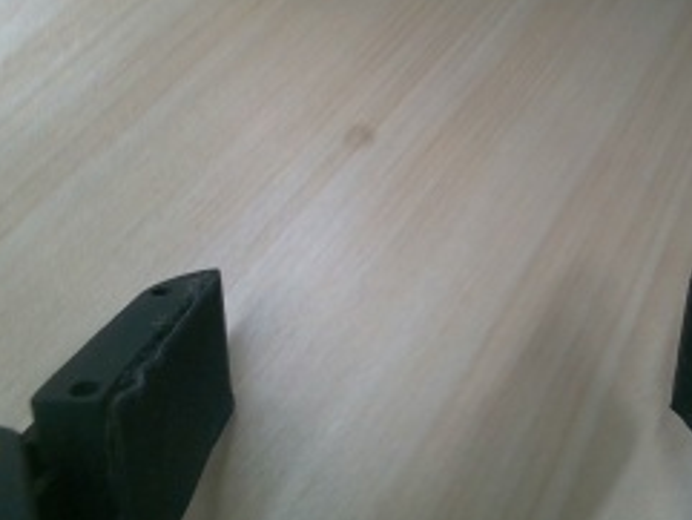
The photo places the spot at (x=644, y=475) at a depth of 102 mm.
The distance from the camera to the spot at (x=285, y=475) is 101 mm.
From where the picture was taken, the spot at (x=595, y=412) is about 107 mm away.
